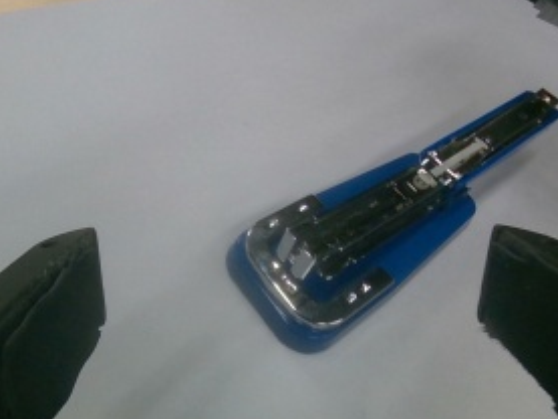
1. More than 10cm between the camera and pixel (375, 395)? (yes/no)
yes
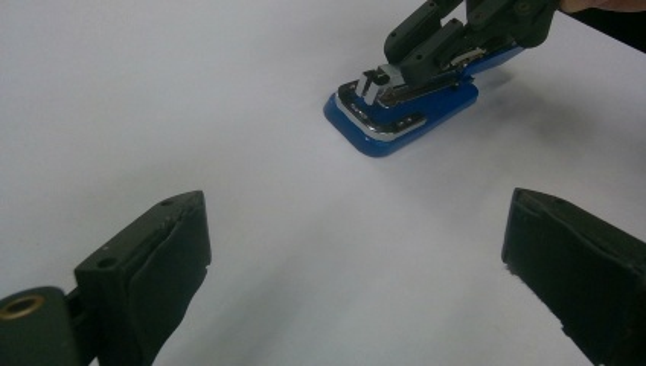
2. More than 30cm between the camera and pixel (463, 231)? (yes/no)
no
